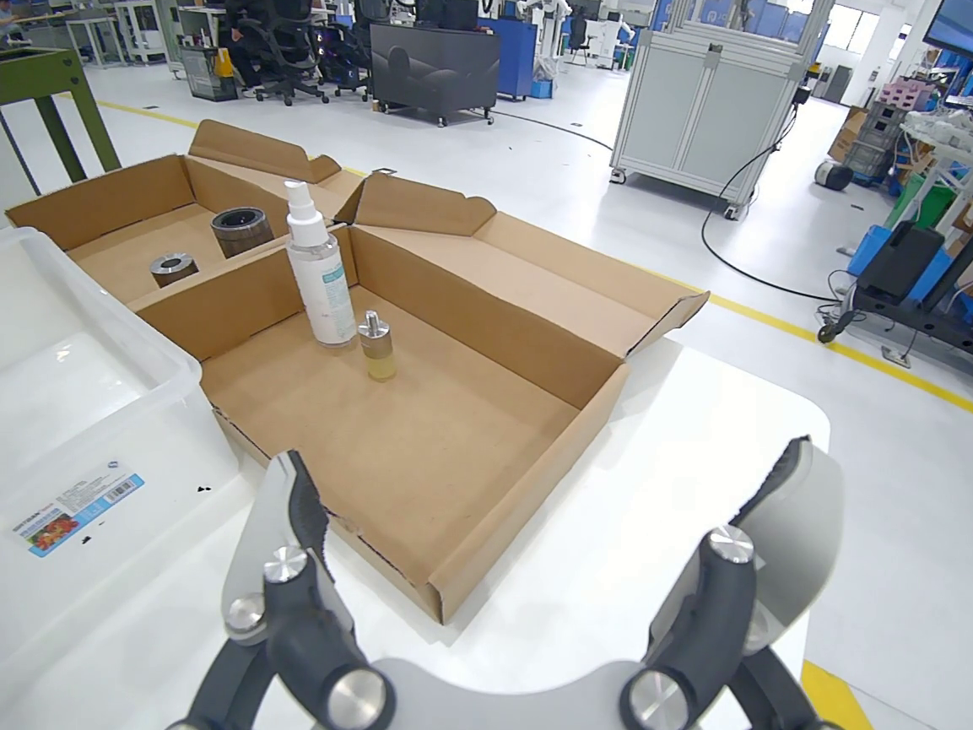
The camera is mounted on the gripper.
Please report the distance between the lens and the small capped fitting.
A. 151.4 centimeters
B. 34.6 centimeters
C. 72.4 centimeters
B.

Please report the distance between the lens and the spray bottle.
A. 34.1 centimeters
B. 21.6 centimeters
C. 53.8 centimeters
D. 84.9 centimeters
A.

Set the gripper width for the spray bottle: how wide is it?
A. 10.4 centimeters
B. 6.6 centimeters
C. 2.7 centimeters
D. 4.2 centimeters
D.

